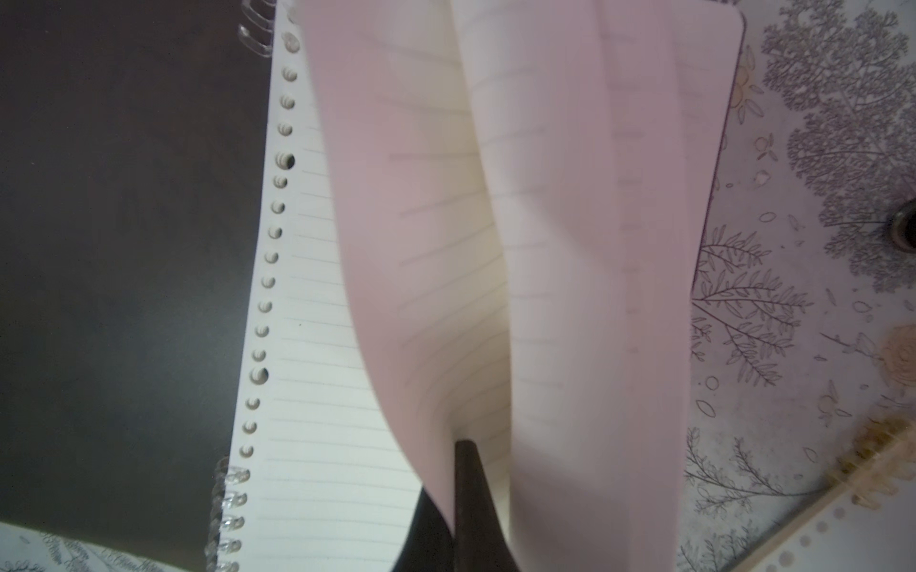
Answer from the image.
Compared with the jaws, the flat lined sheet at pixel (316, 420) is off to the left.
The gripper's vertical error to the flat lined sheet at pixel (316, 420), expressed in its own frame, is 2.4 cm down.
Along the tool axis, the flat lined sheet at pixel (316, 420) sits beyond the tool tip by 3.7 cm.
